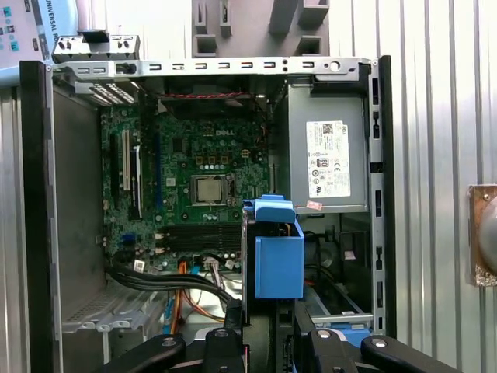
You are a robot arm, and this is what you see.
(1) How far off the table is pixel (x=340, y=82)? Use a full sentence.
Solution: Pixel (x=340, y=82) is 16.5 centimetres above the table.
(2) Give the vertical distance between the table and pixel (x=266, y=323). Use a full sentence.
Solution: Pixel (x=266, y=323) is 33.9 centimetres above the table.
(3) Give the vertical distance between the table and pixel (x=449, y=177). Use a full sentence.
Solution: Relative to the table, the height of pixel (x=449, y=177) is 0.0 centimetres.
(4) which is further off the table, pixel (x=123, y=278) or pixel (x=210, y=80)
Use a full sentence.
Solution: Of pixel (x=123, y=278) and pixel (x=210, y=80), pixel (x=210, y=80) is higher.
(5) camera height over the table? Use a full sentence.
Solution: The lens's height over the table is 46.8 centimetres.
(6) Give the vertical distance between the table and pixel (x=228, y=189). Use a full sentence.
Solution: Pixel (x=228, y=189) is 1.9 centimetres above the table.
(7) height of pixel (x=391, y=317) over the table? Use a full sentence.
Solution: Measured up from the table, pixel (x=391, y=317) is at 17.0 centimetres.
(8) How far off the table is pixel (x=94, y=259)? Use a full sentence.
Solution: Pixel (x=94, y=259) is 4.3 centimetres above the table.
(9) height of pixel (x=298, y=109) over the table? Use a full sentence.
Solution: Pixel (x=298, y=109) is 15.4 centimetres above the table.
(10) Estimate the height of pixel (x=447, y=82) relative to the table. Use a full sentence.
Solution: Pixel (x=447, y=82) is 0.0 centimetres above the table.
